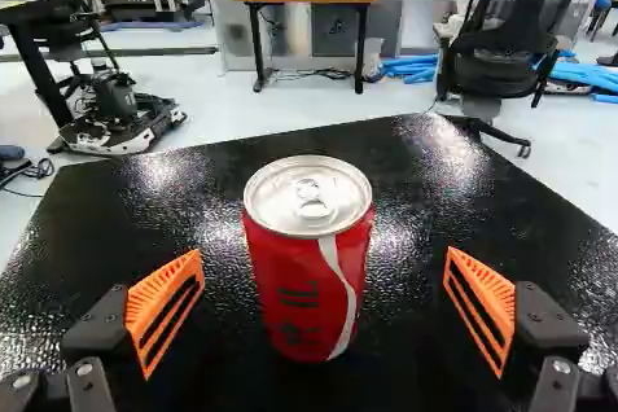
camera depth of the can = 12.1 cm.
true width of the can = 4.9 cm.
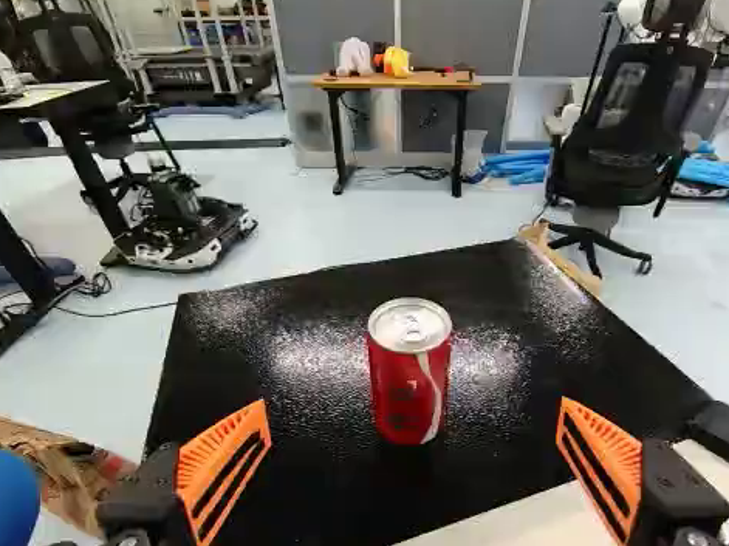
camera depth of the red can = 23.8 cm.
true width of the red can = 5.3 cm.
